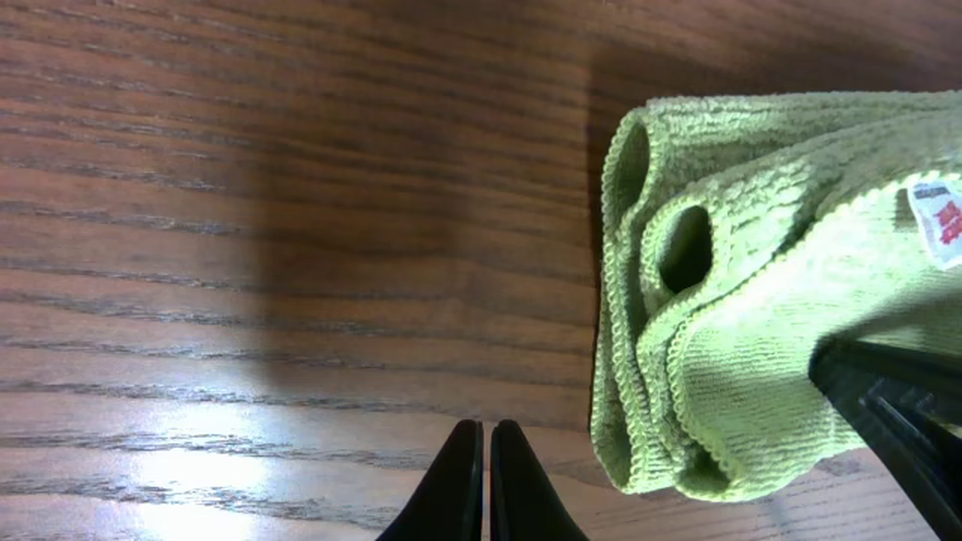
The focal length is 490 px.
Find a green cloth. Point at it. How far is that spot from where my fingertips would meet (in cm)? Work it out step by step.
Where the fingertips would meet: at (479, 444), depth ≈ 9.5 cm
Green cloth: at (767, 256), depth ≈ 12.3 cm
Forward = object depth − fingertip depth = 12.3 − 9.5 = 2.8 cm
Right of the fingertips ≈ 7.2 cm
Down from the fingertips ≈ -3.8 cm
Straight-line distance = √(forward² + right² + down²) = √(2.8² + 7.2² + (-3.8)²) = 8.6 cm
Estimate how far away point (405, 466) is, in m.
0.138
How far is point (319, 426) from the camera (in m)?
0.129
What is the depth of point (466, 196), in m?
0.133
